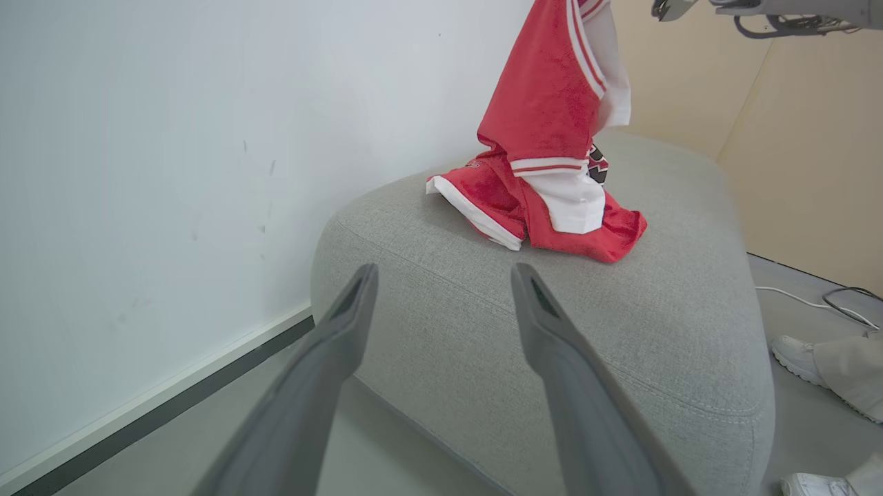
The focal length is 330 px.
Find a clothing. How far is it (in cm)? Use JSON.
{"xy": [562, 95], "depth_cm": 32.6}
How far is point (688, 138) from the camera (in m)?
1.202
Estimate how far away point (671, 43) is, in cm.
108.9
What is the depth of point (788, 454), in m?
0.591
